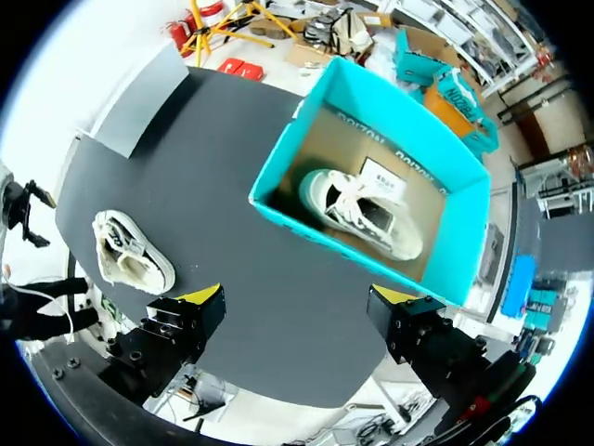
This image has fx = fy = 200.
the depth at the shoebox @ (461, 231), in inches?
12.5 inches
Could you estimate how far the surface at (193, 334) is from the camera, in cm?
7.0 centimetres
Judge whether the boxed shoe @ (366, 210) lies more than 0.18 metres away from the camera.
yes
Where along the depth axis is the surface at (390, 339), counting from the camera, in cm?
8.0 centimetres
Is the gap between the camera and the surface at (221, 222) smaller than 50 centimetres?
yes
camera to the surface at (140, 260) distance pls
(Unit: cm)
28.7 centimetres
